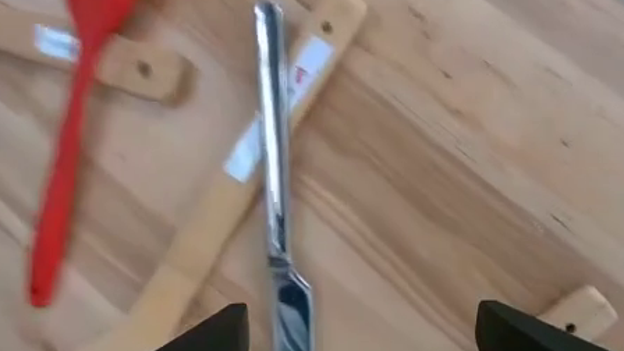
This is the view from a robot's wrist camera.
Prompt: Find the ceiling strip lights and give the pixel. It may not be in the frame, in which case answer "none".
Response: none

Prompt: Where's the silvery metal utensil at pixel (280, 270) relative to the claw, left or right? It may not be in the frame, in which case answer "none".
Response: left

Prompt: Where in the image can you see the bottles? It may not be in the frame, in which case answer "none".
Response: none

